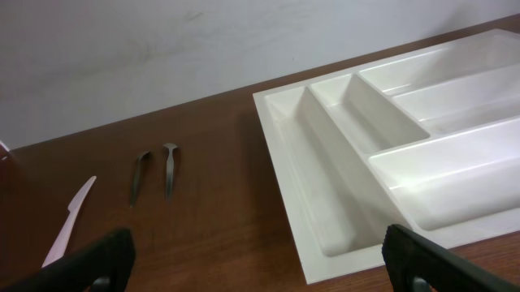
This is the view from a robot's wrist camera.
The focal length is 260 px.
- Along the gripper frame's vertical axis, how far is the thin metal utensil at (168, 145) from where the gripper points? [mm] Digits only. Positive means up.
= -135
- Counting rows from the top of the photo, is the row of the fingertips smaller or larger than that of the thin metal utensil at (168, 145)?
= larger
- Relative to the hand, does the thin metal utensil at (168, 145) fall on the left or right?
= left
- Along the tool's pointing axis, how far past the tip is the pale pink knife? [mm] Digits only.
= 166
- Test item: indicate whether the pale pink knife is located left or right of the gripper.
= left
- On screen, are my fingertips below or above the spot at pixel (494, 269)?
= above
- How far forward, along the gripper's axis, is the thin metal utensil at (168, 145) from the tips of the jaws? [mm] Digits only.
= 357
